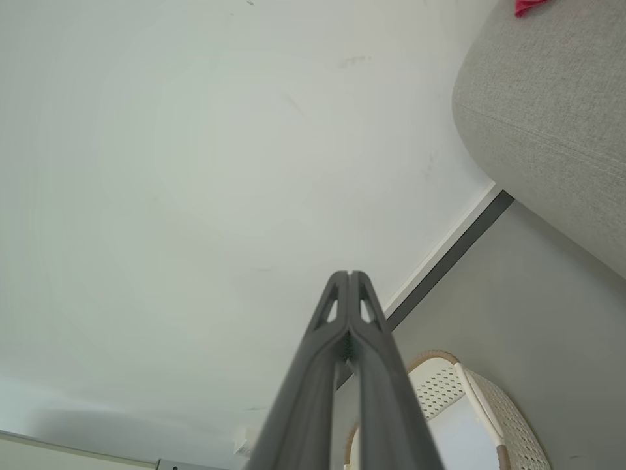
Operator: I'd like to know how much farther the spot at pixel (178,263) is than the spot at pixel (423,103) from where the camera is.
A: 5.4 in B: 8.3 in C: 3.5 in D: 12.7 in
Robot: A
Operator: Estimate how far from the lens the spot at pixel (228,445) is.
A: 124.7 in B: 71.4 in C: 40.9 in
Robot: C
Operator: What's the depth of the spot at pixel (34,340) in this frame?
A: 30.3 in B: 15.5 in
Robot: A
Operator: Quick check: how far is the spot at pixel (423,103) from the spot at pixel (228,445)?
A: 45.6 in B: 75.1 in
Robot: A
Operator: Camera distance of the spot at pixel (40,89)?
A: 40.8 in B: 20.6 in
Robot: B
